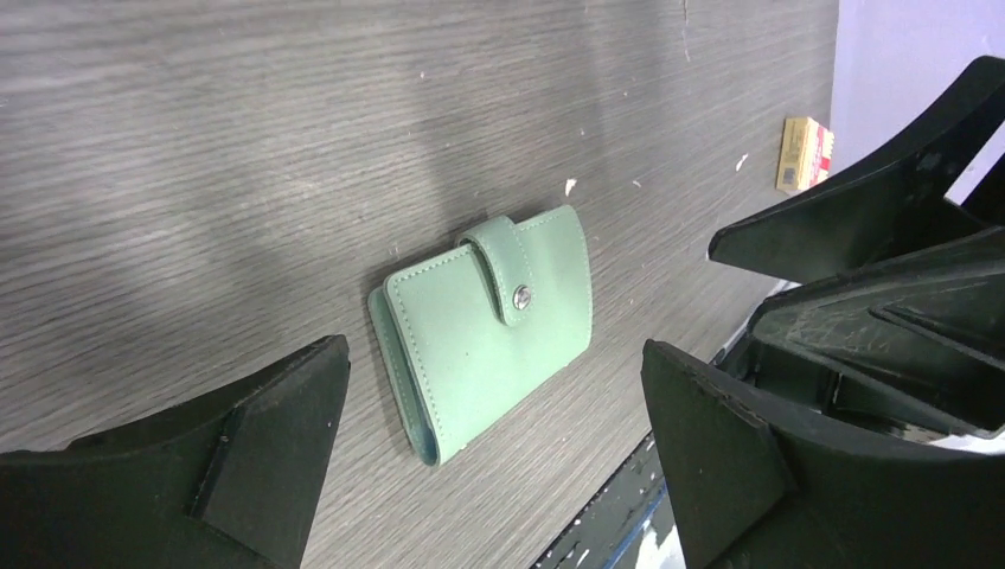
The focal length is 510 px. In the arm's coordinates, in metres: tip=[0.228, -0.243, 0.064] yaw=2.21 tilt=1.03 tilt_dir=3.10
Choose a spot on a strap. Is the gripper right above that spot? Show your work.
Strap: pixel (493, 237)
Going straight down, the gripper lands at: (411, 328)
Gap right in the image ~ 0.039 m
Gap up in the image ~ 0.029 m
Image right, in the arm's axes = (cos(yaw), sin(yaw)) = (cos(2.21), sin(2.21)) = (-0.597, 0.803)
Image up, in the arm's axes = (-sin(yaw), cos(yaw)) = (-0.803, -0.597)
Move = gap right * image right + gap up * image up = 0.039 * (-0.597, 0.803) + 0.029 * (-0.803, -0.597) = (-0.047, 0.014) m
Goal = tip + move = (0.228, -0.243) + (-0.047, 0.014) = (0.181, -0.229) m
Distance to move = sqrt((-0.047)**2 + 0.014**2) = 0.049 m
Lined up (within 0.02 m)? 0.049 >= 0.02, so no
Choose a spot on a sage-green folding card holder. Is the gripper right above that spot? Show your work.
Sage-green folding card holder: pixel (482, 313)
Going straight down, the gripper lands at: (411, 328)
Gap right in the image ~ 0.033 m
Gap up in the image ~ 0.001 m
Image right, in the arm's axes = (cos(yaw), sin(yaw)) = (cos(2.21), sin(2.21)) = (-0.597, 0.803)
Image up, in the arm's axes = (-sin(yaw), cos(yaw)) = (-0.803, -0.597)
Move = gap right * image right + gap up * image up = 0.033 * (-0.597, 0.803) + 0.001 * (-0.803, -0.597) = (-0.021, 0.026) m
Goal = tip + move = (0.228, -0.243) + (-0.021, 0.026) = (0.207, -0.217) m
Distance to move = sqrt((-0.021)**2 + 0.026**2) = 0.033 m
Lined up (within 0.02 m)? 0.033 >= 0.02, so no
